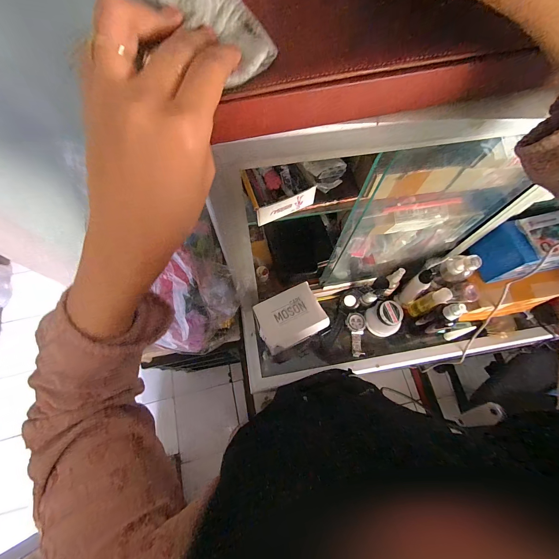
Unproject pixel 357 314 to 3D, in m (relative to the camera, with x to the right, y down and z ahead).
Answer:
(0.190, 0.086, 0.668)

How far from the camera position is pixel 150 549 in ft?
0.57

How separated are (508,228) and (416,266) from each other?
0.579 feet

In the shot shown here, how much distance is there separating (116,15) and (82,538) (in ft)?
1.00

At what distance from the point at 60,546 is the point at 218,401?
1.35 m

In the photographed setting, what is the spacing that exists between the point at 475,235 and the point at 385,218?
0.19m

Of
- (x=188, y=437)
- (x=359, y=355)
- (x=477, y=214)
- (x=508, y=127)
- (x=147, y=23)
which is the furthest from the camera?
(x=188, y=437)

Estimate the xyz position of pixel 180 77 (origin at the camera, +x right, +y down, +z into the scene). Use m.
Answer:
(-0.049, -0.100, 0.135)

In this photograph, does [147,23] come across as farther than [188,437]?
No

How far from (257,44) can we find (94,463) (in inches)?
12.76

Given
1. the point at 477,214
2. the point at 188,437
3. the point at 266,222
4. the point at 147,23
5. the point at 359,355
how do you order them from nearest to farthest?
the point at 147,23 < the point at 266,222 < the point at 477,214 < the point at 359,355 < the point at 188,437

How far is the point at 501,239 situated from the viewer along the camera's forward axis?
514mm

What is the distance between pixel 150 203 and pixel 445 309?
0.56 meters

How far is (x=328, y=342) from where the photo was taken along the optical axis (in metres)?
0.67

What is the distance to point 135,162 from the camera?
138mm

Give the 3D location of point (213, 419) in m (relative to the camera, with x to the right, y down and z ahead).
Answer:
(-0.340, 0.720, 1.401)

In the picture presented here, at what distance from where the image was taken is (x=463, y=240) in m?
0.54

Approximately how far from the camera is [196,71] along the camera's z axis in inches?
5.50

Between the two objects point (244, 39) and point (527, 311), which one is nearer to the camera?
point (244, 39)

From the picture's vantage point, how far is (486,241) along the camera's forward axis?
0.55 m

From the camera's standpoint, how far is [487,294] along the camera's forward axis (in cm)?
57.2

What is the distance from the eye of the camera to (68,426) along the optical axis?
0.23 metres

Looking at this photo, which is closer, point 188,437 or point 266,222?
point 266,222
